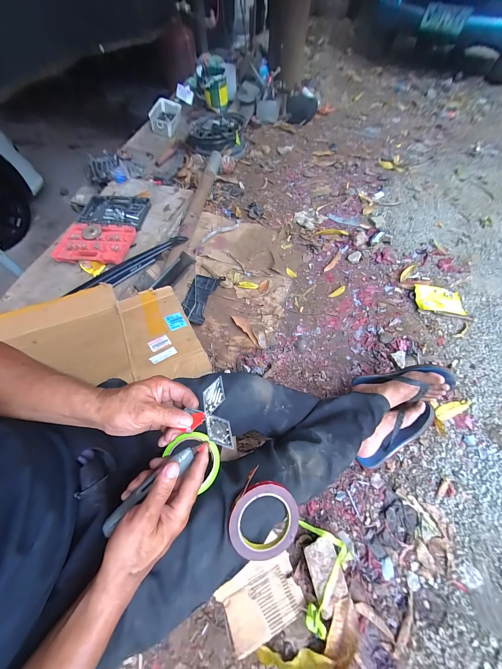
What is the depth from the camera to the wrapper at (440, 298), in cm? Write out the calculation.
Edge pixels: (414, 296), (461, 303)
True size across the view ≈ 18.7 cm
Size in the image = sqrt((461 - 414)^2 + (303 - 296)^2) = 48 px
Focal length ≈ 230 px
Depth = focal length * true size / size in the image = 230 * 18.7 / 48 = 89.6 cm
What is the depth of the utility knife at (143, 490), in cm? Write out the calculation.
Edge pixels: (102, 530), (199, 444)
True size across the view ≈ 16.0 cm
Size in the image = sqrt((199 - 102)^2 + (530 - 444)^2) = 130 px
Depth = focal length * true size / size in the image = 230 * 16.0 / 130 = 28.3 cm
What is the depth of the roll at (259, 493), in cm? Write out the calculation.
Edge pixels: (283, 486), (244, 558)
True size across the view ≈ 12.3 cm
Size in the image = sqrt((283 - 244)^2 + (558 - 486)^2) = 82 px
Depth = focal length * true size / size in the image = 230 * 12.3 / 82 = 34.5 cm
